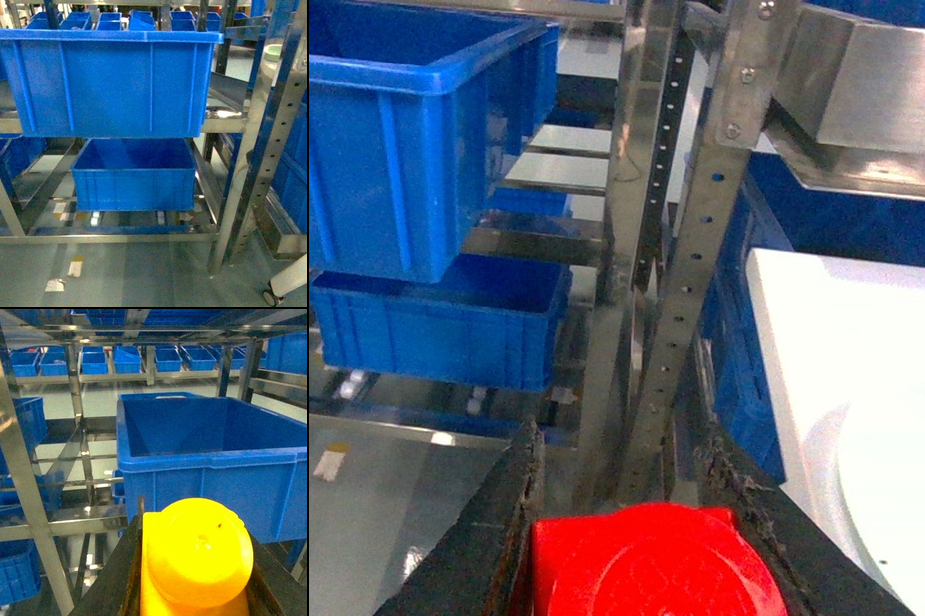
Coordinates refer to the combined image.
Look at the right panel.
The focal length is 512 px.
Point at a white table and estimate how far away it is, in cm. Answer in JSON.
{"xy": [821, 322], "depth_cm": 38.9}
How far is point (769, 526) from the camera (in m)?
0.069
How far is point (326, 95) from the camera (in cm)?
34.1
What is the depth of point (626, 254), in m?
0.568
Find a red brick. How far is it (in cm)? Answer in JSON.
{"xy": [648, 570], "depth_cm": 6.2}
